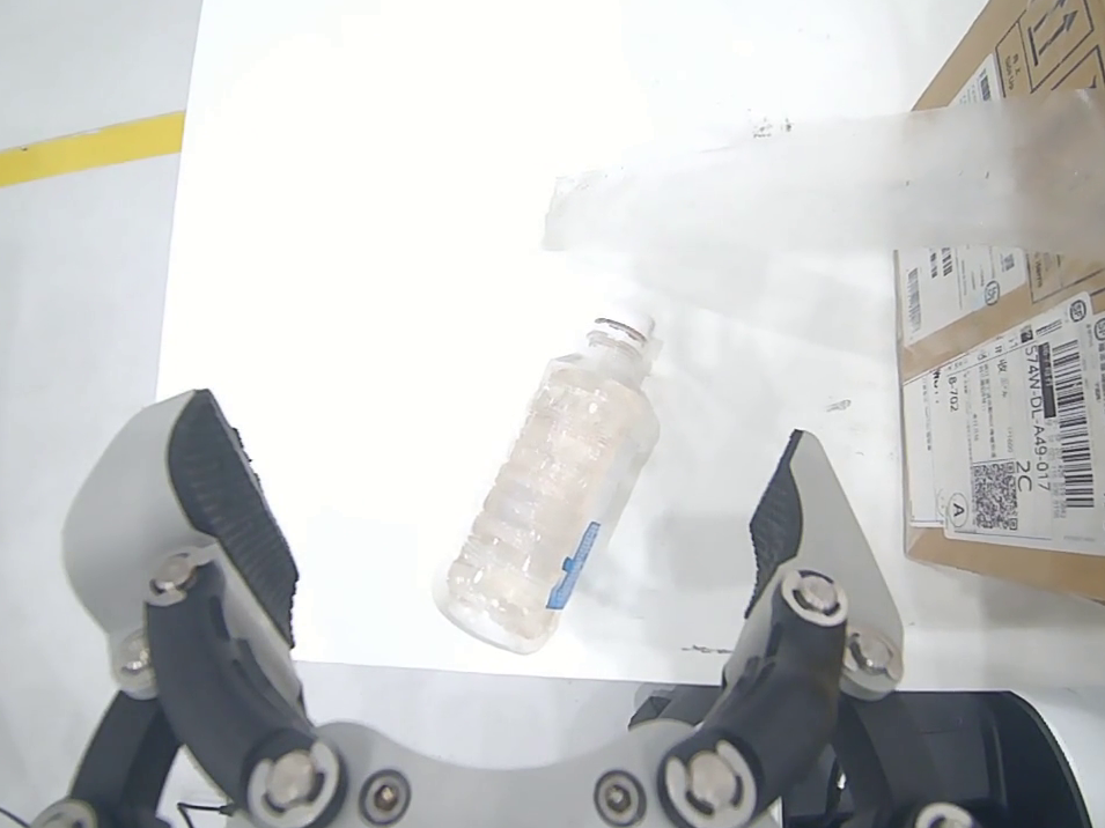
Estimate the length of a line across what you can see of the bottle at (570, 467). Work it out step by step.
Real size: about 17.0 cm
Edge pixels: (486, 642), (643, 318)
Apparent size = sqrt((643 - 486)^2 + (642 - 318)^2) = 360 px
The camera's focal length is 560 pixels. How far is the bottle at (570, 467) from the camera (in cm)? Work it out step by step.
Distance from the camera = focal length * real size / apparent size = 560 * 17.0 / 360 = 26.4 cm
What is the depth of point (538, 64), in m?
0.360
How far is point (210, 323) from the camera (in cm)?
37.8
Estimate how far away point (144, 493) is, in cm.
8.2
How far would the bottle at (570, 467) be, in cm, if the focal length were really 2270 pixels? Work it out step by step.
Distance from the camera = focal length * real size / apparent size = 2270 * 17.0 / 360 = 107.2 cm
